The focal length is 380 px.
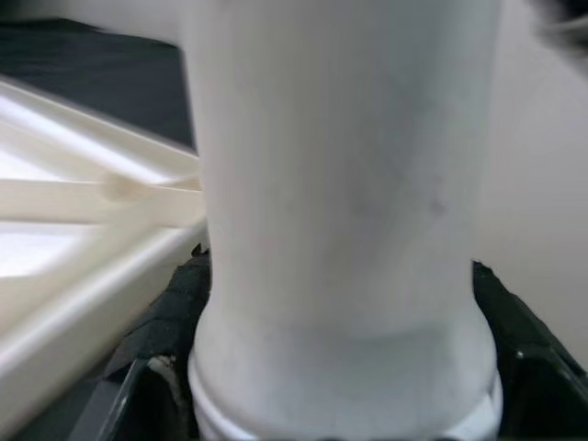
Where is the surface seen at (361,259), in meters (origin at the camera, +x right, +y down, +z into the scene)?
(0.010, 0.006, 0.057)

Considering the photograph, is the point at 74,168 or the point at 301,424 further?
the point at 74,168

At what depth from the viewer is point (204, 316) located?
0.065 metres

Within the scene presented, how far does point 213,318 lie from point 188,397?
0.046 feet

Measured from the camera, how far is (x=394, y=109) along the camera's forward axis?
0.169 ft

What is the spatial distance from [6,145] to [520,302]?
355mm

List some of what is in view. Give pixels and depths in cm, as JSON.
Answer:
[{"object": "held leg", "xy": [340, 210], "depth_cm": 5.5}]

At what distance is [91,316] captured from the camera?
161mm

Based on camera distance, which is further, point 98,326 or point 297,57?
point 98,326

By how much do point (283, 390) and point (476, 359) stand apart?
0.032 metres

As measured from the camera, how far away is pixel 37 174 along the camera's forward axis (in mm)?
280

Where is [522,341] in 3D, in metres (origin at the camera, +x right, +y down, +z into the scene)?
(0.038, 0.020, 0.063)

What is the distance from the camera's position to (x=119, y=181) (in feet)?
0.793

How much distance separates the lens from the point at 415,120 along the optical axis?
0.171ft

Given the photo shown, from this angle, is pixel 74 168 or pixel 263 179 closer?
pixel 263 179

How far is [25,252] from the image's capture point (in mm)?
222

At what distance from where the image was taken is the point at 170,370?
0.198 ft
